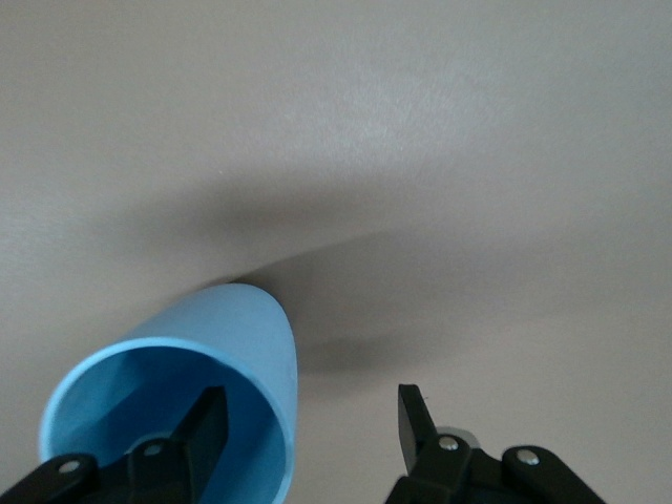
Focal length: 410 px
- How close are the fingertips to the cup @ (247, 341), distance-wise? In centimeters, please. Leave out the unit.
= 4.2
